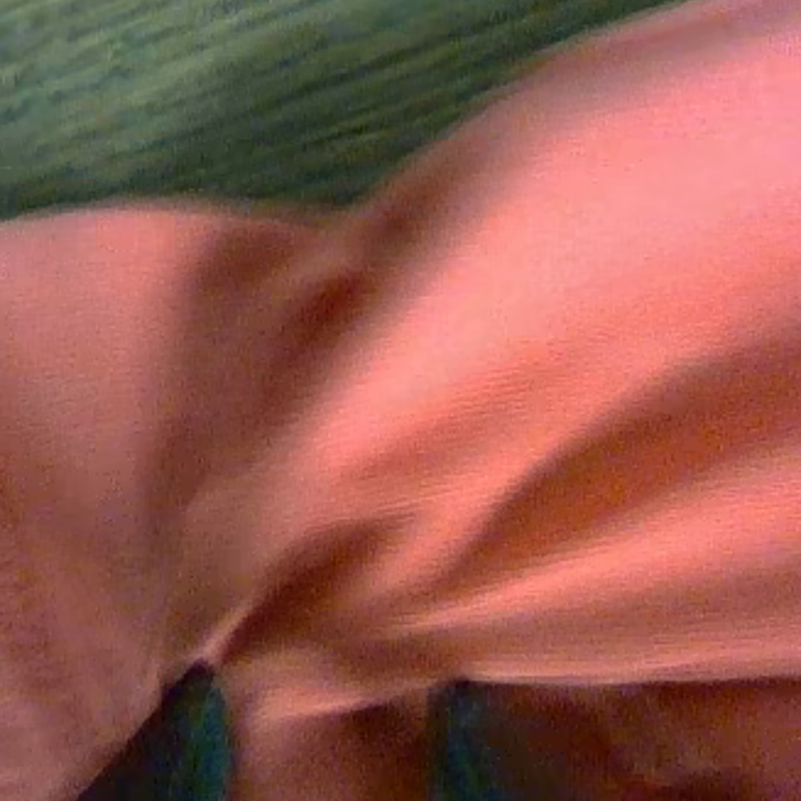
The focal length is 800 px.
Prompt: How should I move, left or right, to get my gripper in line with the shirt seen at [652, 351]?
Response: Relative to the end effector, the shirt seen at [652, 351] falls on the right.

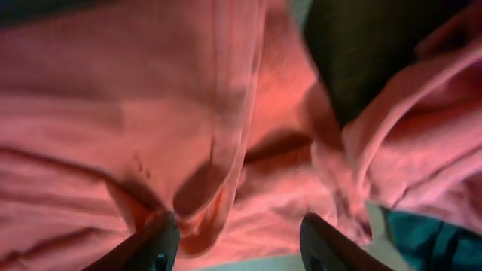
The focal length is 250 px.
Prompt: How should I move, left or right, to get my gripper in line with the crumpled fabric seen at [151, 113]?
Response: Relative to the end effector, the crumpled fabric seen at [151, 113] falls on the left.

